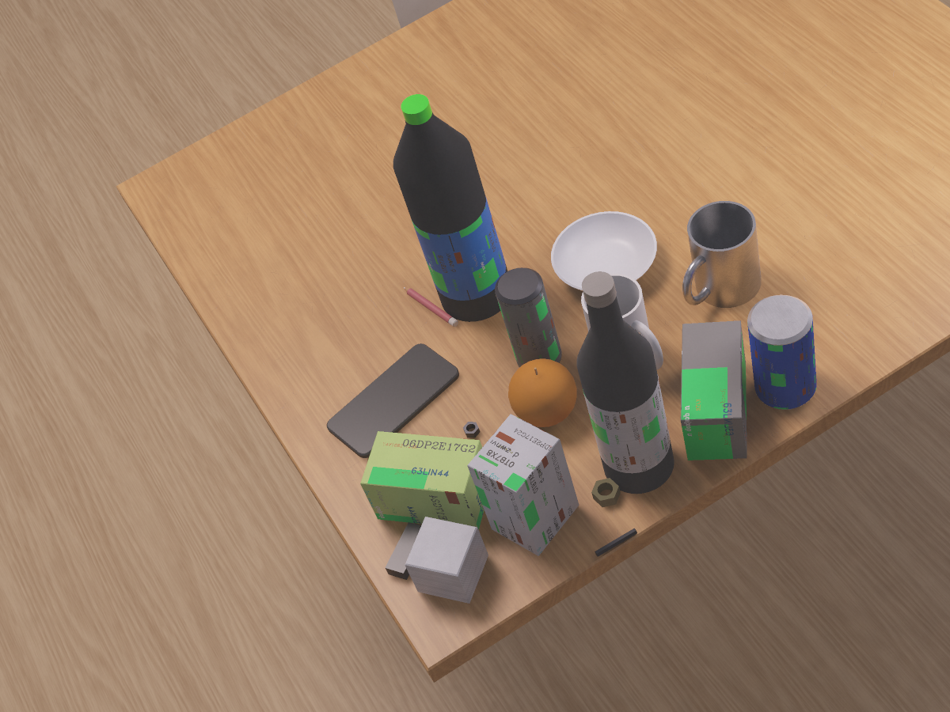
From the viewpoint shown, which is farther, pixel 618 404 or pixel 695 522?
pixel 695 522

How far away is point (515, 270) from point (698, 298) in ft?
0.71

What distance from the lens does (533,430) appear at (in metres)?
1.53

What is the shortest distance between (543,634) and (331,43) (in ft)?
5.56

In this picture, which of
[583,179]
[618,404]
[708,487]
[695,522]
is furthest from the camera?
[695,522]

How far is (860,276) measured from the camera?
1.72 m

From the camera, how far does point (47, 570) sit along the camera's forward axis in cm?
284.8

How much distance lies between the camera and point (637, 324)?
64.11 inches

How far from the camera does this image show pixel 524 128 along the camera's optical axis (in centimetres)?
198.8

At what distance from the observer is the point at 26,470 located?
9.878 ft

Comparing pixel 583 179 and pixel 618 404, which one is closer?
pixel 618 404

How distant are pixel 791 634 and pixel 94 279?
170.5cm

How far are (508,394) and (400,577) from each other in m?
0.23

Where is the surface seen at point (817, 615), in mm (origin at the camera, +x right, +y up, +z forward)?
(556, -421, 2464)

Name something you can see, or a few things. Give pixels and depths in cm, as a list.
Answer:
- bowl (603, 248): 182.5 cm
- can (782, 351): 154.9 cm

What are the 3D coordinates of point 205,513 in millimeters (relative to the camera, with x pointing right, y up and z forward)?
(-507, -297, 2851)

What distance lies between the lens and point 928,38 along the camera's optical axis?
6.343 feet

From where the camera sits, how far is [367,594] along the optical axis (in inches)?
105.02
